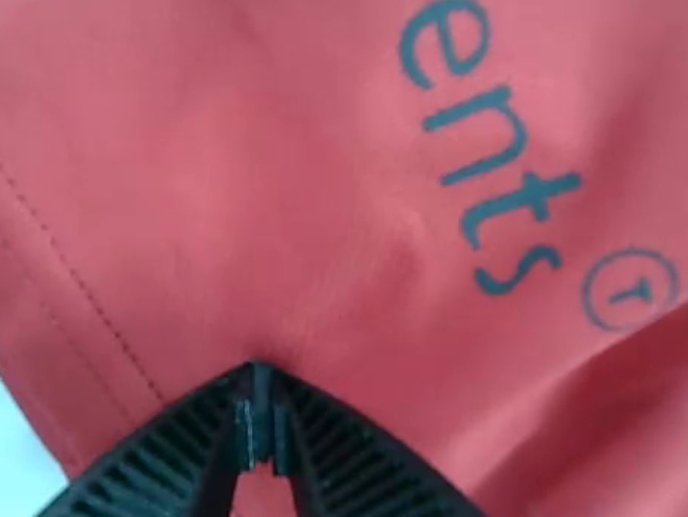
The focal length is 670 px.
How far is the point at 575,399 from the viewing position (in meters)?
0.13

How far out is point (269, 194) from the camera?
11.4 centimetres

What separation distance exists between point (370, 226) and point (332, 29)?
0.106 ft

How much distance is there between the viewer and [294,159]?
113 millimetres

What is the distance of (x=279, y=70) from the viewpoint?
109mm

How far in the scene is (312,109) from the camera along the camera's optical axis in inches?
4.37

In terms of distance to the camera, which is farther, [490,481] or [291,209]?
[490,481]

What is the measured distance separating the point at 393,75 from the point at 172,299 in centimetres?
5.3

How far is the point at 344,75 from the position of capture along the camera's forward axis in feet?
0.36

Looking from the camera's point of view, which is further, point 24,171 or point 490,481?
point 490,481

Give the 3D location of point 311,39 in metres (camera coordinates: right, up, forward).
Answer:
(-0.005, 0.035, 0.109)

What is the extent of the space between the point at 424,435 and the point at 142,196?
0.07m

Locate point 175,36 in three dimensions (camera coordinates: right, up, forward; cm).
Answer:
(-2.6, 3.5, 10.5)

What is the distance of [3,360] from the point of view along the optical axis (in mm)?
117

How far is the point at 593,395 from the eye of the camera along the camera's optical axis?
0.434ft

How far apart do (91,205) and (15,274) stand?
0.02 meters

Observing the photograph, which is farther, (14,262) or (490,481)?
(490,481)

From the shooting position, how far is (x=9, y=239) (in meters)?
0.11

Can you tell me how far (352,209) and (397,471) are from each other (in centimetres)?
4.4

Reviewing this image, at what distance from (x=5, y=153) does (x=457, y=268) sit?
0.257 feet

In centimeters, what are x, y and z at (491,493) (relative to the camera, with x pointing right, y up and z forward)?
(2.9, -4.7, 13.5)
